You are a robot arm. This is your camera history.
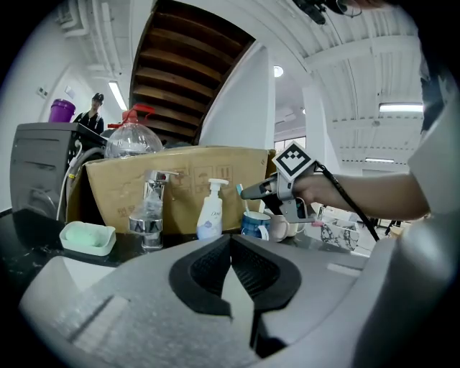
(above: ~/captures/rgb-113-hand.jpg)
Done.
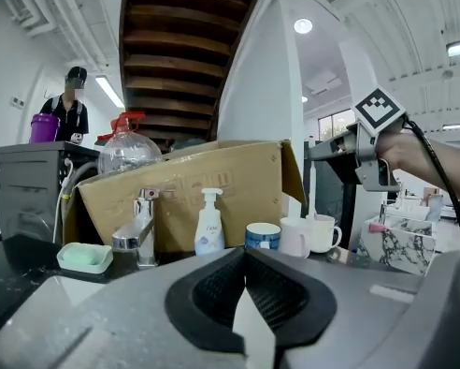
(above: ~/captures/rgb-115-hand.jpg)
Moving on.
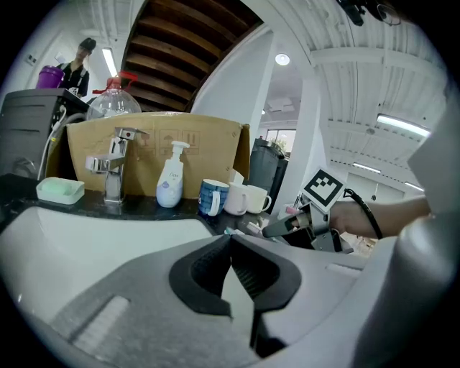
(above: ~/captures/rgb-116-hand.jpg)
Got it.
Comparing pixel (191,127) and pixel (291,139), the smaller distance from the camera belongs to pixel (191,127).
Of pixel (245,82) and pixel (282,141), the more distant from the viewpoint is pixel (282,141).
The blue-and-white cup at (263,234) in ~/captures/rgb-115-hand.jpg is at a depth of 25.4 cm.
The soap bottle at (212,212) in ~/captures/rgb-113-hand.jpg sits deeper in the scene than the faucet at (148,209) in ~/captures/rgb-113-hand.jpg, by 11.7 cm.
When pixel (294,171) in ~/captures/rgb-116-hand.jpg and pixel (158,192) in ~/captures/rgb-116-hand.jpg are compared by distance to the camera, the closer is pixel (158,192) in ~/captures/rgb-116-hand.jpg.
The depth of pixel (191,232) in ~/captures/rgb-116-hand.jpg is 20.8 cm.
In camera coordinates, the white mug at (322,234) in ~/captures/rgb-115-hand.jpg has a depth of 31.5 cm.
